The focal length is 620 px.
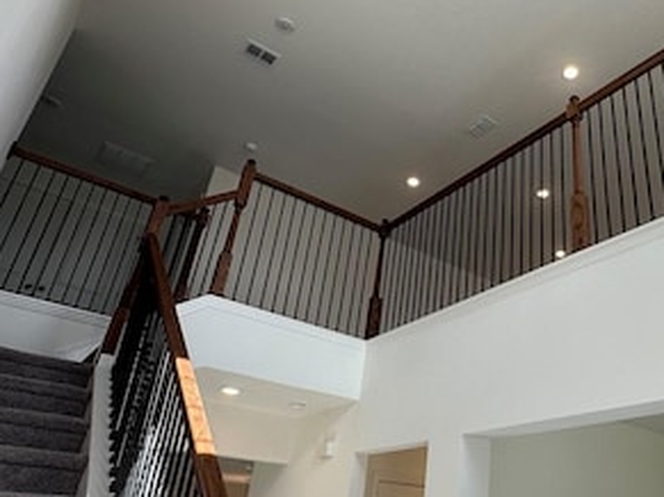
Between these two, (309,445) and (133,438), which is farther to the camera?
(309,445)

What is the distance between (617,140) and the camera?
4.56 meters

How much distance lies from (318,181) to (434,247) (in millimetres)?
1367

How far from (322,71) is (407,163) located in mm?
1389

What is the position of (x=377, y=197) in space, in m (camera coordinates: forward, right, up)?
(6.70, 0.56, 0.55)

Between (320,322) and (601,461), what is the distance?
122 inches

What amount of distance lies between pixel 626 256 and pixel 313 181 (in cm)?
431

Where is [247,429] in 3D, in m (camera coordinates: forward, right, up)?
(5.11, -0.57, -1.40)

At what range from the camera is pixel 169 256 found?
22.1 feet

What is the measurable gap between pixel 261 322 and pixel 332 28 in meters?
2.08

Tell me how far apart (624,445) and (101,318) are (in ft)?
14.5

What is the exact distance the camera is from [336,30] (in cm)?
449

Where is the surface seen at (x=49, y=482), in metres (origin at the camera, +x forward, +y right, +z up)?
(3.09, -1.15, -1.02)

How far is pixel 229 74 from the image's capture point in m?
5.21

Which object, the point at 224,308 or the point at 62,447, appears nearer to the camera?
the point at 62,447

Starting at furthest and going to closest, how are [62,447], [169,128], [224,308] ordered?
[169,128] → [224,308] → [62,447]

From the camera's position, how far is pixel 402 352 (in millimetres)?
4107

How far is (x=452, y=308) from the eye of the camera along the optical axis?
12.1ft

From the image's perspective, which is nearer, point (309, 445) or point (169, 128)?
point (309, 445)

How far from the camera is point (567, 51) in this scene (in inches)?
166

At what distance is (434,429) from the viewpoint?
11.6 ft

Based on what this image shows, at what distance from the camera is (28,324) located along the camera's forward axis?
552cm

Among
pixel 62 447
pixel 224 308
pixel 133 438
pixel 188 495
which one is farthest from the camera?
pixel 224 308
